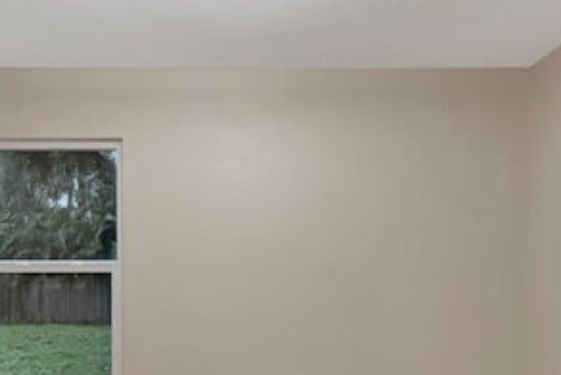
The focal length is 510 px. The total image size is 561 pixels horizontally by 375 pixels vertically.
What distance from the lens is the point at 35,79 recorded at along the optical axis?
2.92 meters

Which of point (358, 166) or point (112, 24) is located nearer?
point (112, 24)

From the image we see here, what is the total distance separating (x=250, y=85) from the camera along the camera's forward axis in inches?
116

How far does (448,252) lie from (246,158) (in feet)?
4.05

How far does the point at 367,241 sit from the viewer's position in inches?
112

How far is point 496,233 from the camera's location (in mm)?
2885

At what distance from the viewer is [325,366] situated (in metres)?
2.73

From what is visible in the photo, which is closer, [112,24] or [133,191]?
[112,24]

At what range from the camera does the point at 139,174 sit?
2.86 m

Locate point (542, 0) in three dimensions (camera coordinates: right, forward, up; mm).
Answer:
(1062, 2274, 732)

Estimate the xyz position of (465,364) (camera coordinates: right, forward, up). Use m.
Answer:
(1.03, 2.76, -0.99)

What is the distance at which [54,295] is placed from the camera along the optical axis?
9.18 feet

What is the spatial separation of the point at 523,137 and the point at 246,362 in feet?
6.50

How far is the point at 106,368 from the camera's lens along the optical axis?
2.74 metres

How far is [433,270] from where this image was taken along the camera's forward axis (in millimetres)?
2841

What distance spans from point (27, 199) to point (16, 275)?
0.44 m

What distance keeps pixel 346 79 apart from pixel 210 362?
68.5 inches

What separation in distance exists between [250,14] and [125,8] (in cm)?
52

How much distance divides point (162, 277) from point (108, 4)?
4.47ft

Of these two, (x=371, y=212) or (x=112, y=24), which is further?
(x=371, y=212)

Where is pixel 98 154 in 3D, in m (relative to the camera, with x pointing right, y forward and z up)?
(-1.04, 2.93, 0.16)
